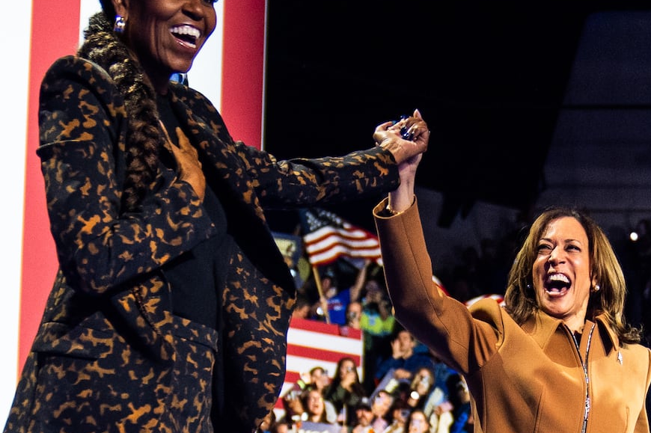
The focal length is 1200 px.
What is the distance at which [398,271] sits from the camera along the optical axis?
101 inches

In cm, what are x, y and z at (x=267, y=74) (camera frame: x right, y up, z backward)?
(-49, 120, -1021)

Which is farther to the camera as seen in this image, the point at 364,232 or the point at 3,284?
the point at 364,232

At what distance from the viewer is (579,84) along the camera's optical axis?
1217cm

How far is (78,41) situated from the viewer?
2.64 metres

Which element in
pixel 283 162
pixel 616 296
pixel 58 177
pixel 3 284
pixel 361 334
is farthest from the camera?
pixel 361 334

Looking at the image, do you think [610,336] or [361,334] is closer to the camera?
[610,336]

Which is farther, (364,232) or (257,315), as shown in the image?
(364,232)

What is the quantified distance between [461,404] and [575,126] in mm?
4855

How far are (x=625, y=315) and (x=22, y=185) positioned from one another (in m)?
7.03

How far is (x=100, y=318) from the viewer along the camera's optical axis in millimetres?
1499

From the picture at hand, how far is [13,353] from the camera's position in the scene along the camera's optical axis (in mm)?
2432

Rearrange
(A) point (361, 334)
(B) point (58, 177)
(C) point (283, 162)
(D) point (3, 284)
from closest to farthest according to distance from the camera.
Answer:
(B) point (58, 177)
(C) point (283, 162)
(D) point (3, 284)
(A) point (361, 334)

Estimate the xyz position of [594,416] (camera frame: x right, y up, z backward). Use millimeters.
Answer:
(604, -450, -2646)

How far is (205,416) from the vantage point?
1.62 metres

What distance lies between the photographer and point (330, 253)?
29.8 ft

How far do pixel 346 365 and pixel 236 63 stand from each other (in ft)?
16.1

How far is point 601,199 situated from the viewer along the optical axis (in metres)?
11.8

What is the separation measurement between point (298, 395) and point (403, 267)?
5089 mm

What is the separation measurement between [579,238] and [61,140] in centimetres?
170

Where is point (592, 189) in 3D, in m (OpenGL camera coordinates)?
(2.66, 0.27, -11.80)

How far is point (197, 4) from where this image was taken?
167 centimetres

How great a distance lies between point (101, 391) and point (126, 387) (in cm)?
3
